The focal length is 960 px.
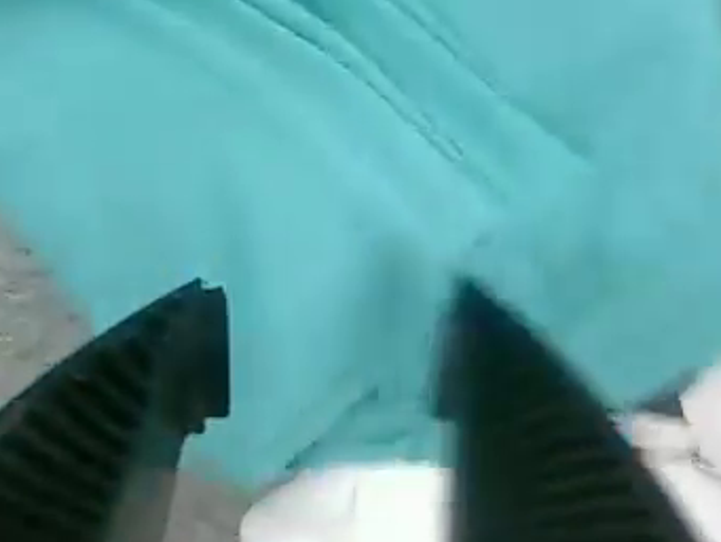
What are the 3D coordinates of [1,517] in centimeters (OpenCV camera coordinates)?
(-3.4, 2.3, 9.0)

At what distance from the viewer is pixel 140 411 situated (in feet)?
0.353

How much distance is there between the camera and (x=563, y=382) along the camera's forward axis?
11.7 cm

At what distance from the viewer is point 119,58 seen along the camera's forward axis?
0.515 feet

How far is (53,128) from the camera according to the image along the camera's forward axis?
16.3cm

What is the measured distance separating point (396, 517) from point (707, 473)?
0.205 ft

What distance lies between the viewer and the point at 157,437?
0.359 ft

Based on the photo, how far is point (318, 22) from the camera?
15.2cm

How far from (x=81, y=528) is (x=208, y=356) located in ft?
0.136

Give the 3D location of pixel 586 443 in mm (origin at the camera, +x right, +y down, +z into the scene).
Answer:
(24, 18, 106)

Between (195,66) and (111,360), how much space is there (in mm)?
61

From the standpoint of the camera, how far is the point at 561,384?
4.61 inches

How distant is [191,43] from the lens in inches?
6.09

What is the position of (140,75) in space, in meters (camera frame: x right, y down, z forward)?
(-0.037, -0.033, 0.158)

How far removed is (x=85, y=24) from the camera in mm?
155
